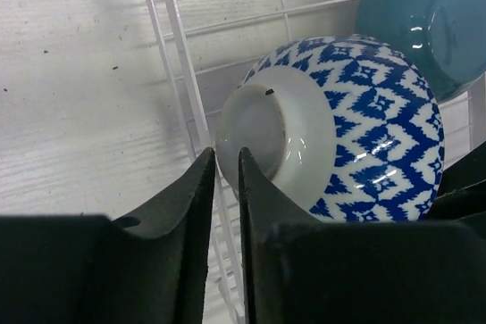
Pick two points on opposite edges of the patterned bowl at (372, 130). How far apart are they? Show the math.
True size ≈ 9.3 cm
Opposite edges: (218, 128), (443, 128)
Size in pixels = 443 - 218 = 225 px
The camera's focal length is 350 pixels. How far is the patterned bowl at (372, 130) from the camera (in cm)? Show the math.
Distance from the camera = focal length * true size / size in pixels = 350 * 9.3 / 225 = 14.5 cm
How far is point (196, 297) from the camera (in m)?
0.089
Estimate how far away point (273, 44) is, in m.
0.272
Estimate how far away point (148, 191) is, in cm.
25.3
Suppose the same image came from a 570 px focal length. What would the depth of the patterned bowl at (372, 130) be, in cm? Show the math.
Distance from the camera = focal length * true size / size in pixels = 570 * 9.3 / 225 = 23.6 cm
